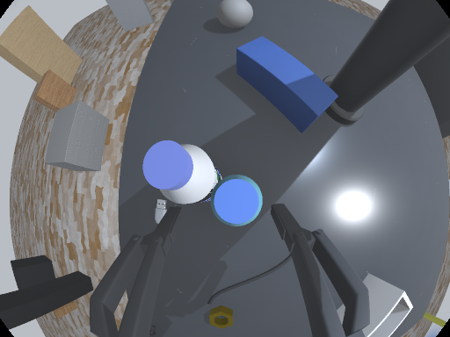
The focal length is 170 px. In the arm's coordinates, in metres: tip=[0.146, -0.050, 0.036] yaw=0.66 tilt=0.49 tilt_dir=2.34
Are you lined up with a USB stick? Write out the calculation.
USB stick: at (160, 210)
Going straight down, the gripper lands at: (227, 209)
Gap right in the picture ≈ -0.092 m
Gap up in the picture ≈ -0.004 m
Picture right, in the arm's axes = (cos(yaw), sin(yaw)) = (cos(0.66), sin(0.66)) = (0.790, 0.613)
Picture up, in the arm's axes = (-sin(yaw), cos(yaw)) = (-0.613, 0.790)
Move = gap right × picture right + gap up × picture up = -0.092 × (0.790, 0.613) + (-0.004) × (-0.613, 0.790) = (-0.070, -0.060) m
New position = tip + move = (0.146, -0.050) + (-0.070, -0.060) = (0.076, -0.110) m
Distance to move = √((-0.070)² + (-0.060)²) = 0.092 m
Lined up (within 0.02 m)? 0.092 ≥ 0.02, so no
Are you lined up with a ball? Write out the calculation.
Ball: at (235, 13)
Going straight down, the gripper lands at: (227, 209)
Gap right in the picture ≈ 0.026 m
Gap up in the picture ≈ 0.328 m
Picture right, in the arm's axes = (cos(yaw), sin(yaw)) = (cos(0.66), sin(0.66)) = (0.790, 0.613)
Picture up, in the arm's axes = (-sin(yaw), cos(yaw)) = (-0.613, 0.790)
Move = gap right × picture right + gap up × picture up = 0.026 × (0.790, 0.613) + 0.328 × (-0.613, 0.790) = (-0.181, 0.275) m
New position = tip + move = (0.146, -0.050) + (-0.181, 0.275) = (-0.035, 0.225) m
Distance to move = √((-0.181)² + 0.275²) = 0.329 m
Lined up (within 0.02 m)? 0.329 ≥ 0.02, so no
